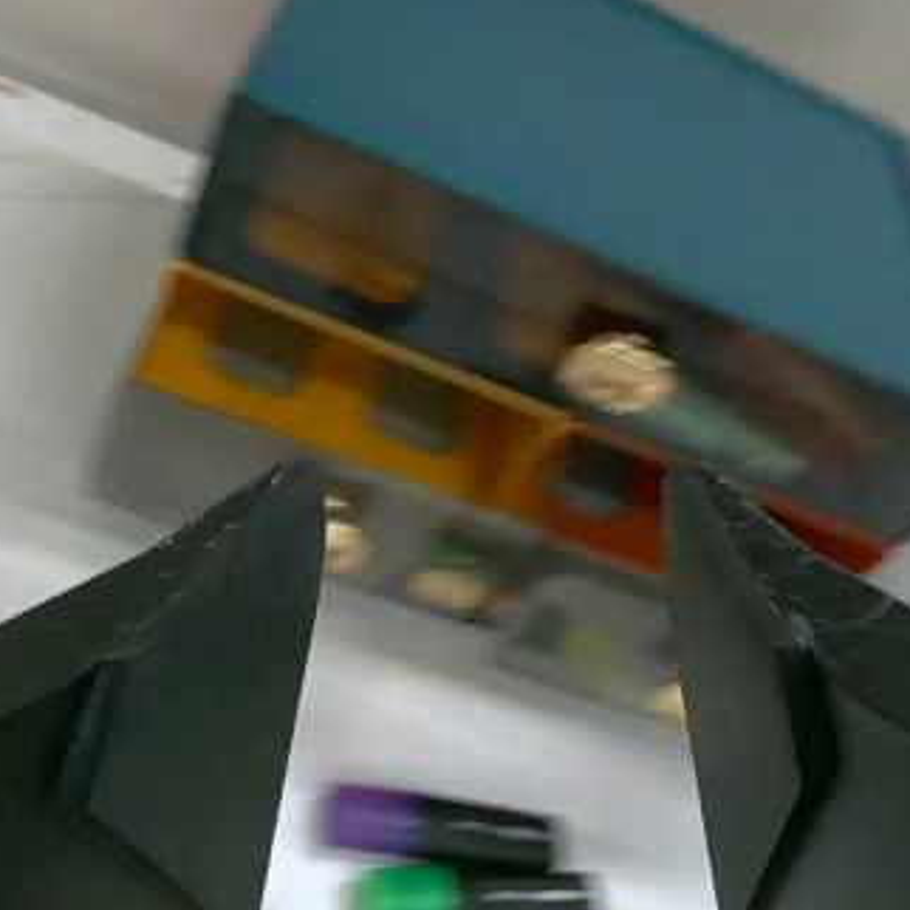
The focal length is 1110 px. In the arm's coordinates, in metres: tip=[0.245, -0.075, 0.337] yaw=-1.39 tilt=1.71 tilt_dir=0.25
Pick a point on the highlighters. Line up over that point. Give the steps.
Highlighters: pixel (464, 905)
Where the gripper would land: below the picture
Offset right in the picture ~ 0.130 m
Offset up in the picture ~ 0.079 m
Picture right, in the arm's axes = (cos(yaw), sin(yaw)) = (cos(-1.39), sin(-1.39)) = (0.180, -0.984)
Picture up, in the arm's axes = (-sin(yaw), cos(yaw)) = (0.984, 0.180)
Move = offset right * picture right + offset up * picture up = 0.130 * (0.180, -0.984) + 0.079 * (0.984, 0.180) = (0.101, -0.114) m
Target = tip + move = (0.245, -0.075) + (0.101, -0.114) = (0.346, -0.189) m
Length of the move = sqrt(0.101**2 + (-0.114)**2) = 0.152 m
Lined up to begin with (within 0.02 m)? 0.152 >= 0.02, so no
